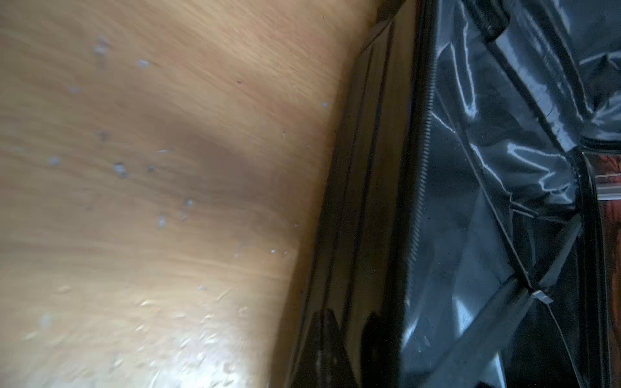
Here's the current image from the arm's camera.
Q1. Please tell me the depth of the spot at (141, 219) as seen from the camera.
1: 9.2 in
2: 5.0 in
A1. 2

Q2. What's the distance from my viewpoint to the spot at (172, 119)?
1: 2.6 in
2: 5.4 in
A2. 2

Q3. I want to know how far the spot at (181, 367) is from the camera.
1: 1.0 in
2: 5.2 in
3: 3.0 in
4: 1.7 in
A3. 2

Q4. The spot at (202, 177) is how far from the spot at (181, 367)?
1: 4.4 in
2: 2.8 in
A4. 1

Q5. How far does the spot at (202, 177) lie from the point of view of this shot?
1: 1.0 in
2: 1.8 in
3: 3.2 in
4: 5.7 in
A5. 4

Q6. The spot at (303, 257) — depth?
1: 28.7 in
2: 18.0 in
3: 11.3 in
4: 7.1 in
A6. 4

